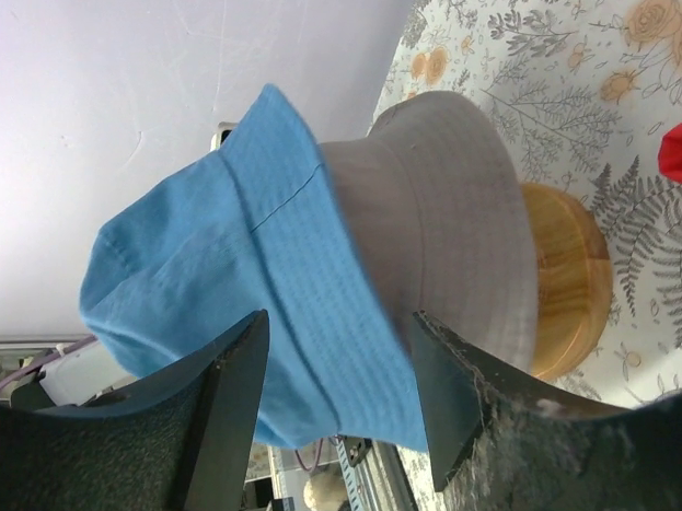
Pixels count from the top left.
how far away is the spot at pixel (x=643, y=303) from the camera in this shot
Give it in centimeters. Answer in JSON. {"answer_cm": 25.1}
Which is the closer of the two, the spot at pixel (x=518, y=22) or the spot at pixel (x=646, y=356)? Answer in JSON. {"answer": "spot at pixel (x=646, y=356)"}
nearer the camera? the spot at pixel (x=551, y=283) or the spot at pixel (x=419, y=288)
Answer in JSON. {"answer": "spot at pixel (x=419, y=288)"}
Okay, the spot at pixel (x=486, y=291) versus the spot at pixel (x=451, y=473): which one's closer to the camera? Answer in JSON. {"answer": "spot at pixel (x=451, y=473)"}
